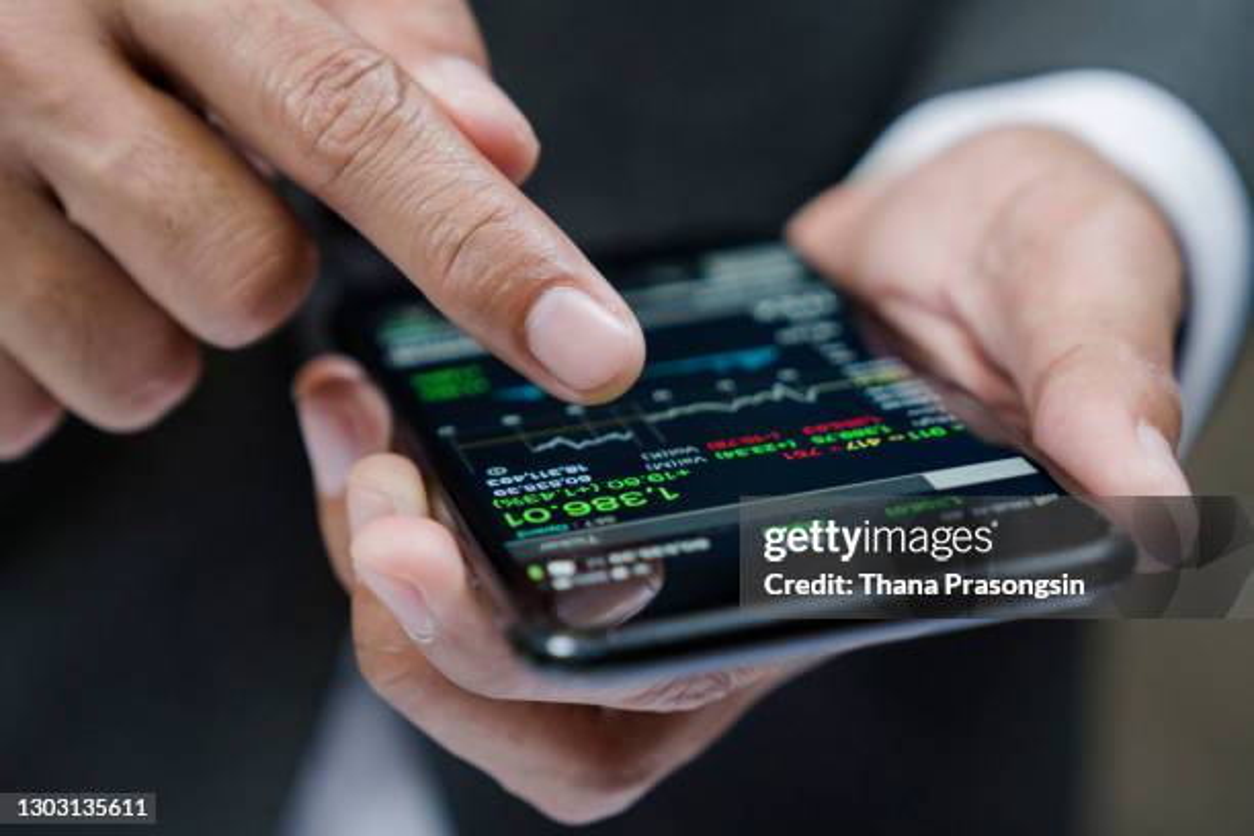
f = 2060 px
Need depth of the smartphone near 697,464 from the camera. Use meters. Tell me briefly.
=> It's 0.260 m away.
